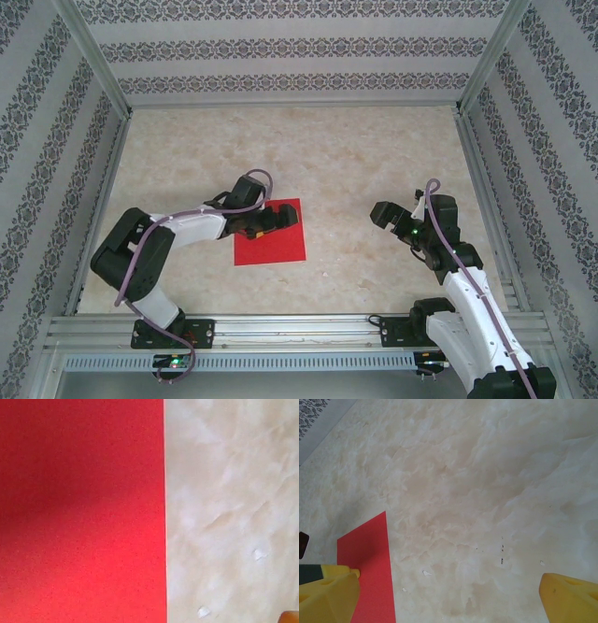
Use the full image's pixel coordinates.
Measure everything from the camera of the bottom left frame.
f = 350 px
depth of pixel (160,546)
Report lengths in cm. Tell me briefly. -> Approximately 14.9 cm.
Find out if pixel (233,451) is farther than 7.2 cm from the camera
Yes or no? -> yes
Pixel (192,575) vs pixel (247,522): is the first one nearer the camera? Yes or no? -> yes
